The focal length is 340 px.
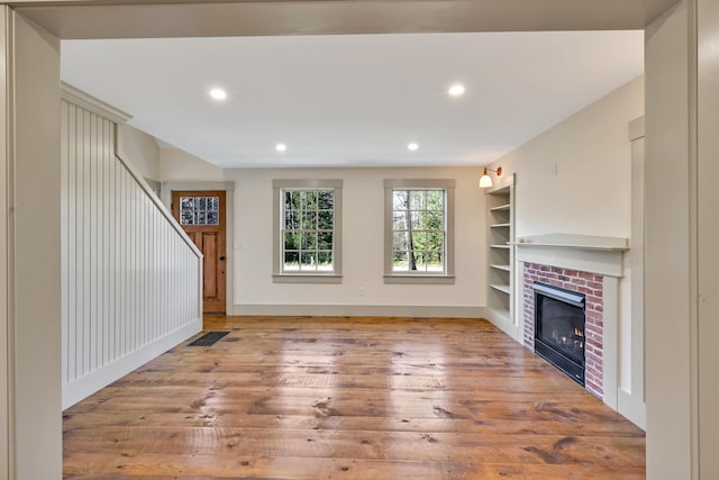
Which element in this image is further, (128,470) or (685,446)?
(128,470)

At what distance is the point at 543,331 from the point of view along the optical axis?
12.1 feet

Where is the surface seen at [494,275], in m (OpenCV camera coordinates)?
(2.09, 0.55, 5.23)

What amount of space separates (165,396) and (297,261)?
3.09 metres

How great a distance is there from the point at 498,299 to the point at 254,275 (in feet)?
12.7

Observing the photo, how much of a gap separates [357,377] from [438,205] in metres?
3.28

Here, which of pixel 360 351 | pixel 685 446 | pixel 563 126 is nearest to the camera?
pixel 685 446

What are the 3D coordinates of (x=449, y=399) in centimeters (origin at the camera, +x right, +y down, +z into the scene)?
(71, 126, 267)

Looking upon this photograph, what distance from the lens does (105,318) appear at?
2873 millimetres

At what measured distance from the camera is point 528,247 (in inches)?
153

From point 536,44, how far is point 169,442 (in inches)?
127

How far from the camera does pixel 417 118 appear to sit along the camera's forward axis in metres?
3.09

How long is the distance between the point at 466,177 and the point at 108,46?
4.64 m

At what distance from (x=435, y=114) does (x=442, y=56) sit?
96cm

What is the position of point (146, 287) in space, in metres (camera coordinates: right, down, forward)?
(-2.16, 0.48, 3.44)

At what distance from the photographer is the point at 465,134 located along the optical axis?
3604 millimetres

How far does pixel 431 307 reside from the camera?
5.40 meters

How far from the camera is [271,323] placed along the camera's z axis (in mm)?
5051

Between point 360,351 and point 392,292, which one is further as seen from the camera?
point 392,292

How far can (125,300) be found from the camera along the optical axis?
10.2 feet

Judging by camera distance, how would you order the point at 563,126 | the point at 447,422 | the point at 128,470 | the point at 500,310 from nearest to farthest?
the point at 128,470
the point at 447,422
the point at 563,126
the point at 500,310

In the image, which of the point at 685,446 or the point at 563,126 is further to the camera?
the point at 563,126

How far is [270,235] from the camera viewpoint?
5.53 m
